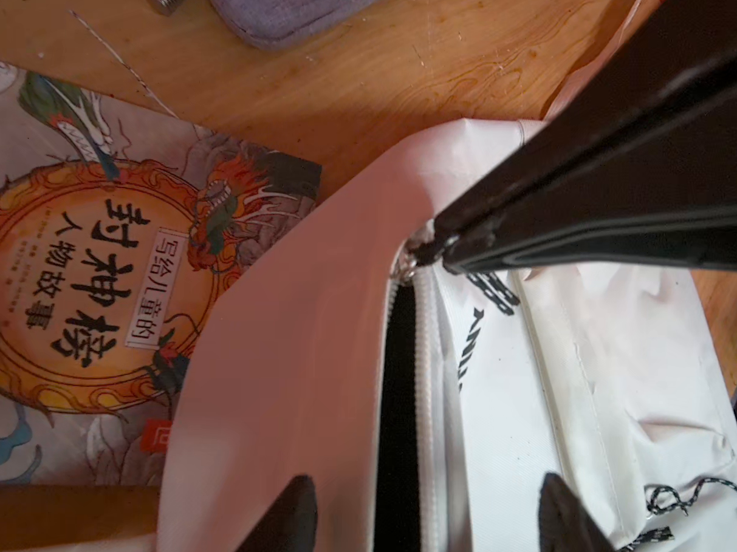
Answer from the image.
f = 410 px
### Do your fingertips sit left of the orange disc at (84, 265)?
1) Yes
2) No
2

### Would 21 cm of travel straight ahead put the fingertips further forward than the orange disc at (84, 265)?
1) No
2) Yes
2

